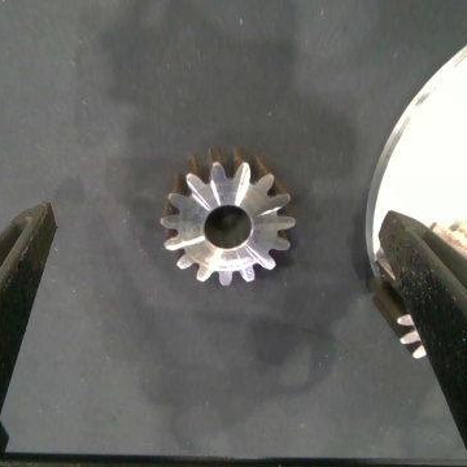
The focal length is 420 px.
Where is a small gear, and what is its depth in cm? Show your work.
Position in the image: (227, 222)
Edges: (213, 272), (247, 163)
Apparent size = √((247 - 213)² + (272 - 163)²) = 114 px
Real size ≈ 3.7 cm
Depth = focal length · real size / apparent size = 420 · 3.7 / 114 = 13.6 cm
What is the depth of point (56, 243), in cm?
16.2
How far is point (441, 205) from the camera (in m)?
0.147
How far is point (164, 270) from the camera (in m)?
0.166
